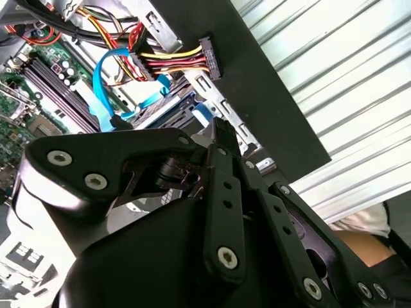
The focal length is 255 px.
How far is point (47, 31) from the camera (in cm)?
30.3
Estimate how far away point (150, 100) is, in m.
0.276
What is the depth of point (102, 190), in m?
0.070
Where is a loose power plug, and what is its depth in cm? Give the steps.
Location: (208, 57)
Opposite edges: (204, 37), (217, 79)
Span in pixels = sqrt((217 - 204)^2 + (79 - 37)^2) = 44 px
Actual span: about 2.4 cm
Depth = focal length * actual span / span in pixels = 255 * 2.4 / 44 = 13.9 cm
